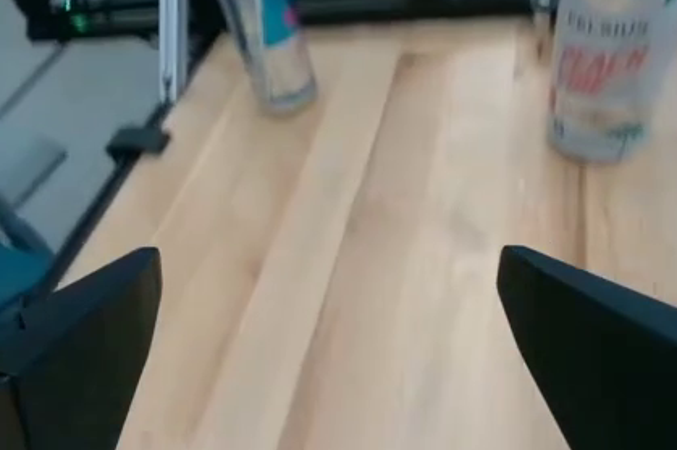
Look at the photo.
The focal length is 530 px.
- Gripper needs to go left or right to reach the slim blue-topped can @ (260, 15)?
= left
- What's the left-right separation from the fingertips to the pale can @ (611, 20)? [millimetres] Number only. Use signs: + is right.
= 146
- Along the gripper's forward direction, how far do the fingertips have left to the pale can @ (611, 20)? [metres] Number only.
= 0.165
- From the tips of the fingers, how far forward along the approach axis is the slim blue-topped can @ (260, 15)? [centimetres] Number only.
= 28.9
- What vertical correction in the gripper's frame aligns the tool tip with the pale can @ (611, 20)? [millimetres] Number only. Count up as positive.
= 38
